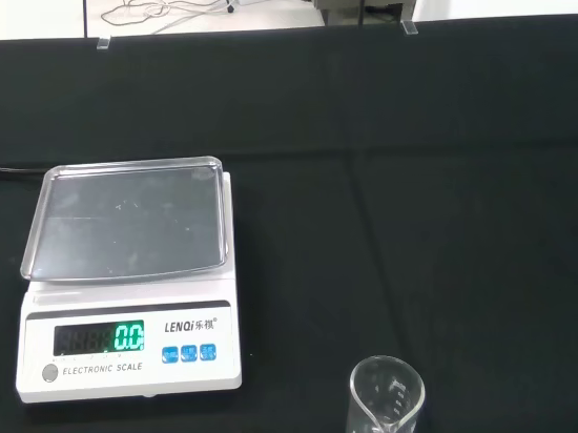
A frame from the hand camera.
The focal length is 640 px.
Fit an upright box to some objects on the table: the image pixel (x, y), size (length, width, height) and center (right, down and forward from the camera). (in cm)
1. white electronic scale: [129, 267], [23.3, 18.9, 7.1], [-14.5, 5.2, 60.7] cm

